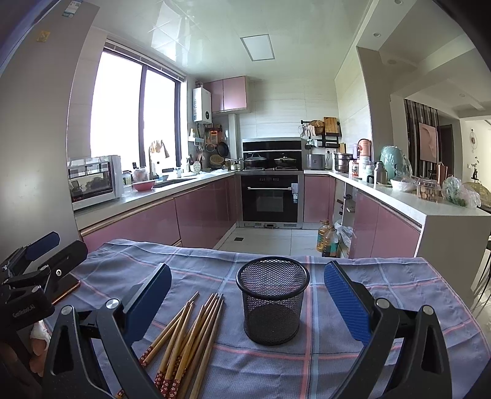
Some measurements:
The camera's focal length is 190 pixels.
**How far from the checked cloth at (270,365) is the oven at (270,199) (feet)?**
About 7.7 feet apart.

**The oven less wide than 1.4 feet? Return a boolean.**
false

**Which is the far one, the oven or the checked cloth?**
The oven is more distant.

